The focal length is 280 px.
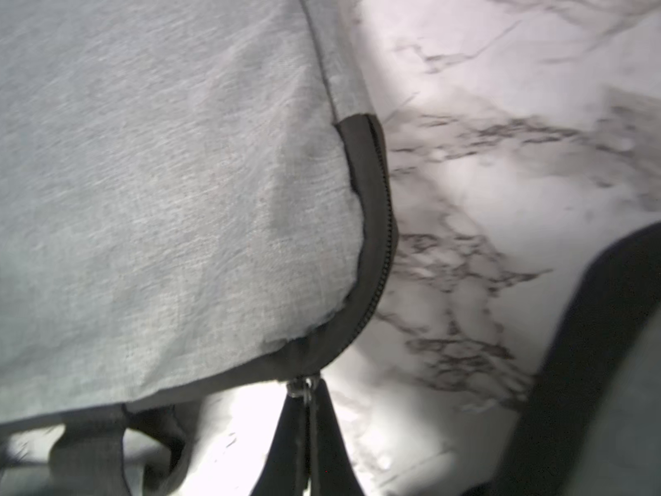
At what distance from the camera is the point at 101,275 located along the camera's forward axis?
0.355ft

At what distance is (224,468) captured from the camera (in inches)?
5.12

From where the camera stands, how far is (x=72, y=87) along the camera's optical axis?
124 mm

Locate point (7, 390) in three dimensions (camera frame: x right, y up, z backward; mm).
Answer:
(-137, -56, -108)

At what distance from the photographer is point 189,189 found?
0.350 ft

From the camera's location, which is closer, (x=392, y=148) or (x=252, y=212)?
(x=252, y=212)

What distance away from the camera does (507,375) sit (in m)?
0.116

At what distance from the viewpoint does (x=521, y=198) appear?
122mm

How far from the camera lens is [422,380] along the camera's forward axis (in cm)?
12.2

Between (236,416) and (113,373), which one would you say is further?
(236,416)

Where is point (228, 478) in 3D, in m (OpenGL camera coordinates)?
(-0.049, -0.102, -0.129)

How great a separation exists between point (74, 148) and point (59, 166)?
0.035ft

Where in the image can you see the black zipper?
[372,240]

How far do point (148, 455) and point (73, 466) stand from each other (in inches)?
0.98

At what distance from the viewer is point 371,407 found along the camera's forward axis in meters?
0.124

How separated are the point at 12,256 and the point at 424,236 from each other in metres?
0.188

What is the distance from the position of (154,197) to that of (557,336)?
167 mm
